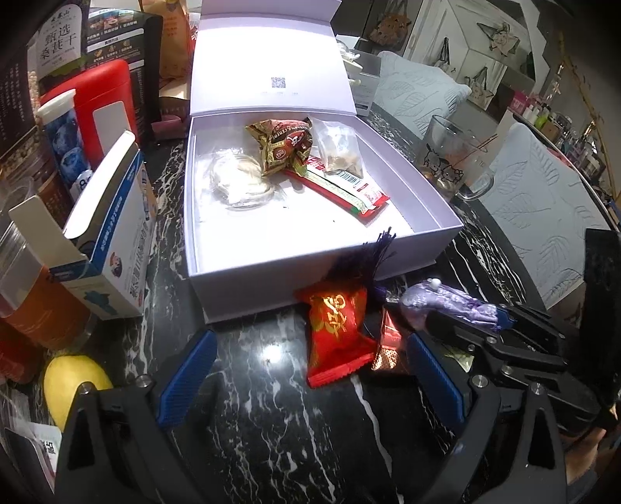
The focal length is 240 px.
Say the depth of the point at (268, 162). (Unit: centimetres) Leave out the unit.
22
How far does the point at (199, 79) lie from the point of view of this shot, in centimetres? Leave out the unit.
21
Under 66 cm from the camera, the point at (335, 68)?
Yep
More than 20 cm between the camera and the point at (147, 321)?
Nope
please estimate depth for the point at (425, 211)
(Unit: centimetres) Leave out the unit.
23
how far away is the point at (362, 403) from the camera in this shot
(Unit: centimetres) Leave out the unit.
14
